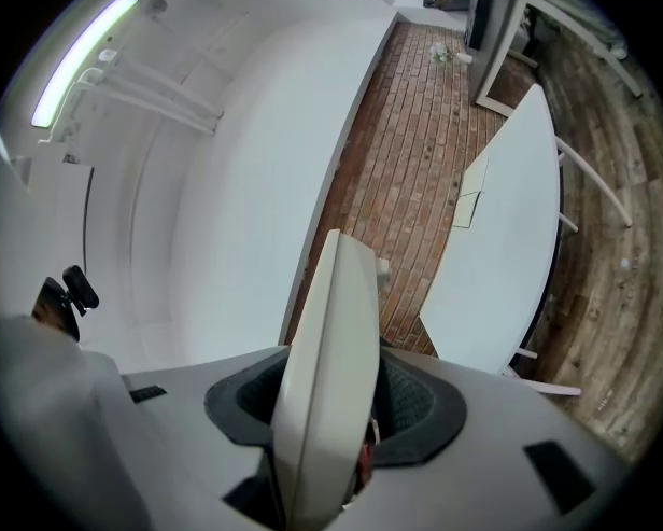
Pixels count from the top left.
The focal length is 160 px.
How far is pixel (217, 187) from pixel (432, 305)?
(1) 2974 millimetres
(2) 1619 millimetres
(2)
Find out if pixel (382, 221) is farther than 400 millimetres from the camera
(1) Yes
(2) No
(1)
Which one's further back, pixel (432, 305) or pixel (417, 264)?
(1) pixel (432, 305)
(2) pixel (417, 264)
(2)
Between pixel (417, 264) and pixel (284, 337), what's the distance?
(1) 603 millimetres
(2) 931 millimetres
(2)
Estimate depth: pixel (358, 349).
(1) 86 millimetres
(2) 60 millimetres
(1)
